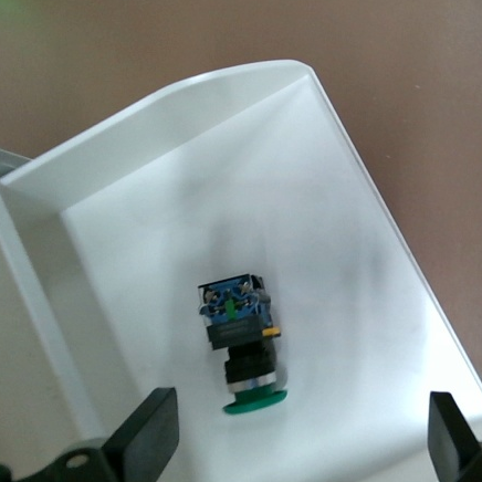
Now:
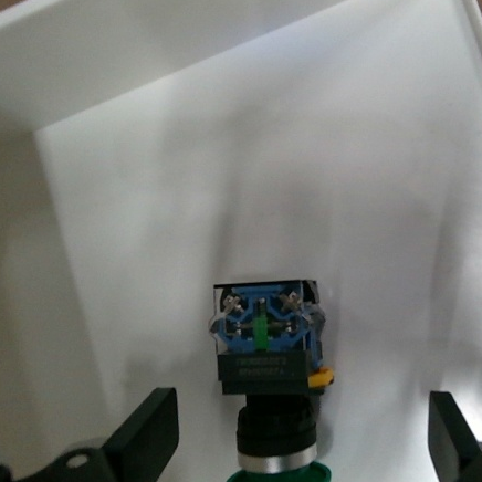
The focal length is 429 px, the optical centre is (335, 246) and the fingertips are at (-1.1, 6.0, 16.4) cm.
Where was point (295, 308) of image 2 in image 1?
[248, 291]
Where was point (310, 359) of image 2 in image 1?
[262, 319]
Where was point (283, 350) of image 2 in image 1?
[245, 316]
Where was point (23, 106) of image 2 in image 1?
[56, 198]
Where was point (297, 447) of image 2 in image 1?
[262, 372]
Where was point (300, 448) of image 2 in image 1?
[264, 372]
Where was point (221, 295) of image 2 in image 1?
[203, 292]
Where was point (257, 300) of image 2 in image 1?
[225, 290]
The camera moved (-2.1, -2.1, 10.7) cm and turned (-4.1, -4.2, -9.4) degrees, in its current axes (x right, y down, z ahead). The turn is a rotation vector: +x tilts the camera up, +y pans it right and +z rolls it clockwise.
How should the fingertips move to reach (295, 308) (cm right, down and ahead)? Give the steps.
Match in image 1: (248, 291)
Lens distortion: small
Corrected for the turn = (248, 291) rotated by (4.1, 4.2, 9.4) degrees = (277, 248)
Disparity in y = 248 − 308 = -60 px
Pixels from centre = 248 − 246 = 2 px
Depth = (focal length × move down − pixels from centre × move ahead) ÷ disparity = (429 × (-2.1) − 2 × 10.7) ÷ (-60) = (-900.9 − 21.4) ÷ (-60) = -922.3 ÷ (-60) = 15.4 cm
Right of the camera = (x − centre x) × depth ÷ focal length = (295 − 335) × 15.4 ÷ 429 = -1.4 cm
Down from the camera = (y − centre y) × depth ÷ focal length = (308 − 246) × 15.4 ÷ 429 = 2.2 cm
From the fingertips = (right, down, depth) − fingertips = (-1.4, 2.2, 15.4) − (-1.1, 6.0, 16.4) = (-0.3, -3.8, -1.0) cm
Between the fingers? no
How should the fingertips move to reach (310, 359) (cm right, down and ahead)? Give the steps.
Match in image 1: (262, 319)
Lens distortion: small
Corrected for the turn = (262, 319) rotated by (4.1, 4.2, 9.4) degrees = (286, 277)
Disparity in y = 277 − 359 = -82 px
Pixels from centre = 277 − 246 = 31 px
Depth = (focal length × move down − pixels from centre × move ahead) ÷ disparity = (429 × (-2.1) − 31 × 10.7) ÷ (-82) = (-900.9 − 331.7) ÷ (-82) = -1232.6 ÷ (-82) = 15.0 cm
Right of the camera = (x − centre x) × depth ÷ focal length = (310 − 335) × 15.0 ÷ 429 = -0.9 cm
Down from the camera = (y − centre y) × depth ÷ focal length = (359 − 246) × 15.0 ÷ 429 = 4.0 cm
From the fingertips = (right, down, depth) − fingertips = (-0.9, 4.0, 15.0) − (-1.1, 6.0, 16.4) = (0.2, -2.0, -1.4) cm
Between the fingers? no
